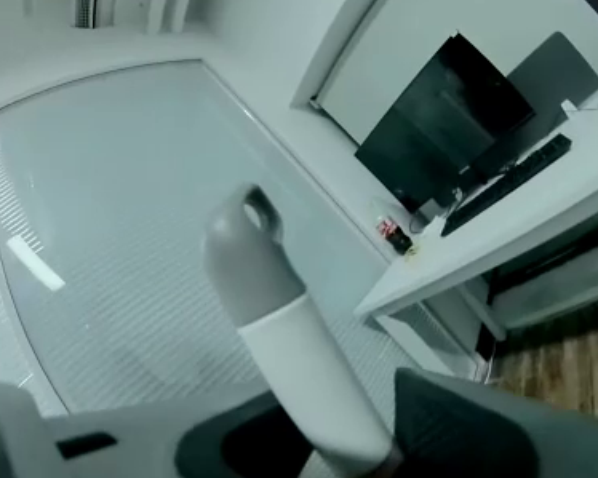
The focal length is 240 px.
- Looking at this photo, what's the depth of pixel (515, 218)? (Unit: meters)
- approx. 0.349 meters
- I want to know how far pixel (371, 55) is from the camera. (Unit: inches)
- approx. 40.3 inches
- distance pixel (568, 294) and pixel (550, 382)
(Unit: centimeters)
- approx. 44.0 centimeters
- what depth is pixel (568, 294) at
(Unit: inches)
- approx. 25.2 inches
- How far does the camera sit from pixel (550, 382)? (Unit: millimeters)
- approx. 494 millimeters
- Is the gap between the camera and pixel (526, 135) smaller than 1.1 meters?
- yes
